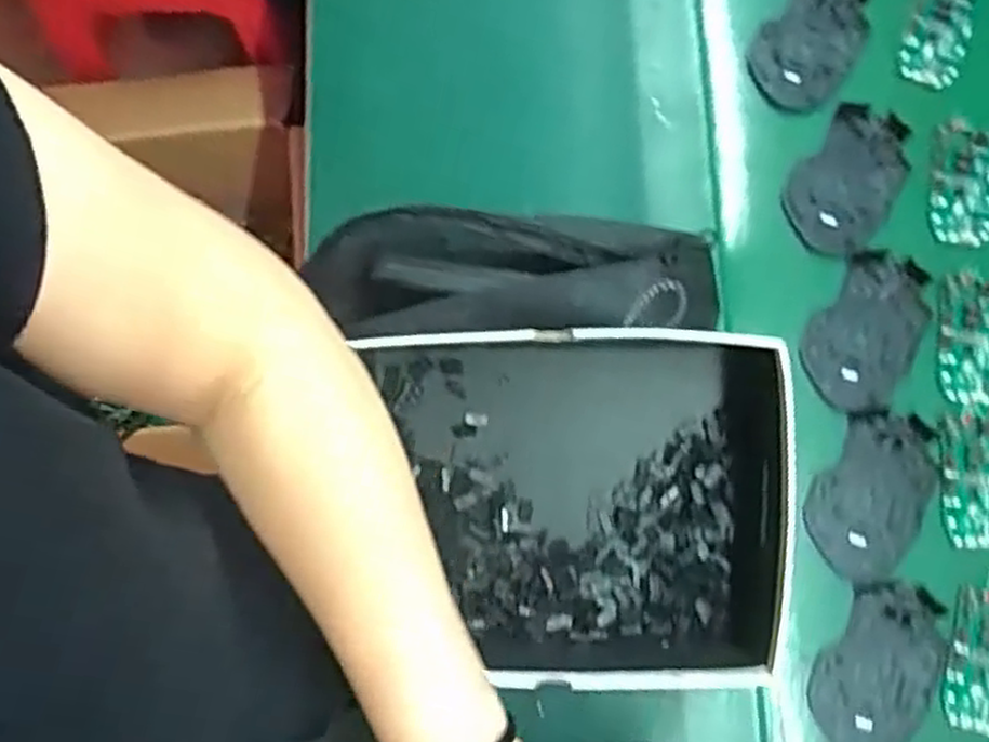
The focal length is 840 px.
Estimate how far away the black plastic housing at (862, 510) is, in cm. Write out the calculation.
Edges: (870, 415), (870, 585)
Actual span ≈ 11.6 cm
Span in the image = 585 − 415 = 170 px
Distance from the camera = focal length × actual span / span in the image = 840 × 11.6 / 170 = 57.3 cm
